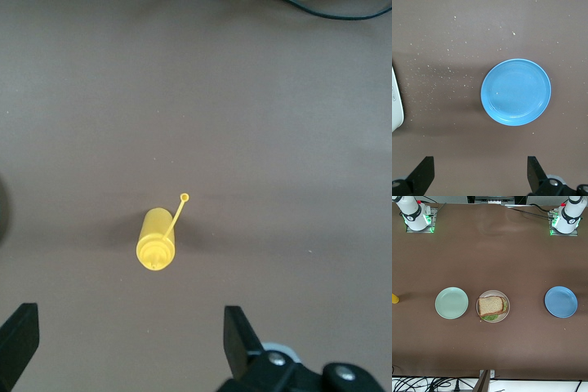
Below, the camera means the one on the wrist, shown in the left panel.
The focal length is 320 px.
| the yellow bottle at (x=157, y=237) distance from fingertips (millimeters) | 225 |
